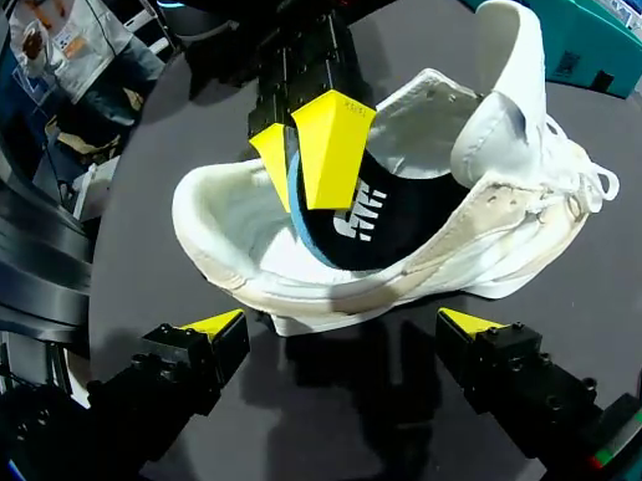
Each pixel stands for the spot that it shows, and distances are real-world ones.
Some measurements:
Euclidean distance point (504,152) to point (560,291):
17.8 centimeters
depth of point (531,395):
4.1 centimeters
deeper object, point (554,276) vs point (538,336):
Point (554,276)
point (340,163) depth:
8.7 centimeters
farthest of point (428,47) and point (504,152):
Point (428,47)
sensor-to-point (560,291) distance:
14.6 centimeters
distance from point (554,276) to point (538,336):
15.1 centimeters
